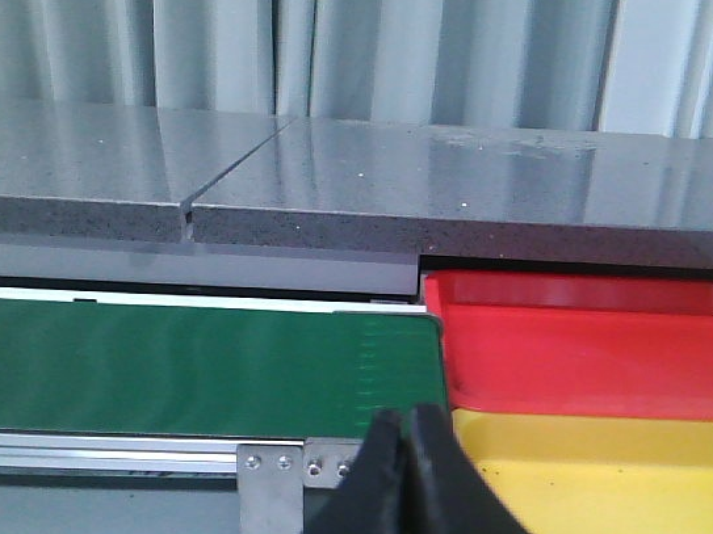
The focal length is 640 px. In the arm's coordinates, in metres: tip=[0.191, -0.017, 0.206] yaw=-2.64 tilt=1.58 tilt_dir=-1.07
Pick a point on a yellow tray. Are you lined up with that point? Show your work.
Yellow tray: at (657, 508)
Where the gripper would land if it went straight down: below the image
Offset right in the image: about 0.144 m
Offset up in the image: about 0.221 m
Image right, in the arm's axes = (cos(yaw), sin(yaw)) = (cos(-2.64), sin(-2.64)) = (-0.877, -0.481)
Image up, in the arm's axes = (-sin(yaw), cos(yaw)) = (0.481, -0.877)
Move = offset right * image right + offset up * image up = 0.144 * (-0.877, -0.481) + 0.221 * (0.481, -0.877) = (-0.020, -0.263) m
Target = tip + move = (0.191, -0.017) + (-0.020, -0.263) = (0.171, -0.280) m
Length of the move = sqrt((-0.020)^2 + (-0.263)^2) = 0.264 m
Lined up (within 0.02 m)? 0.264 >= 0.02, so no
